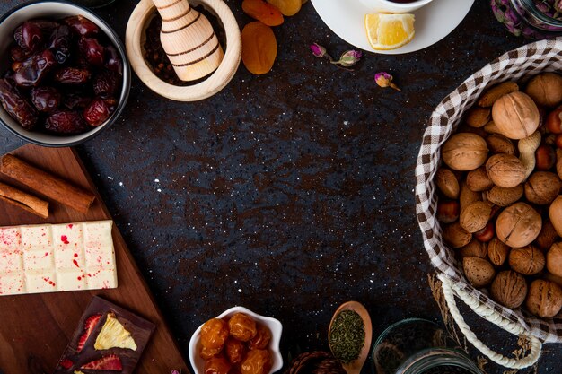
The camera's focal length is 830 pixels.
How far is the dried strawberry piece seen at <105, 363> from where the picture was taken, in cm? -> about 77.8 centimetres
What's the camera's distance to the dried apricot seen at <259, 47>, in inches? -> about 29.9 inches
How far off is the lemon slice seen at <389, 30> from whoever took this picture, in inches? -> about 27.8 inches
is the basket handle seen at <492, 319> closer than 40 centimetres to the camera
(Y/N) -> N
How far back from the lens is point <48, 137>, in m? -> about 0.722 metres
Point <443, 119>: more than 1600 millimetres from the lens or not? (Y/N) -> N
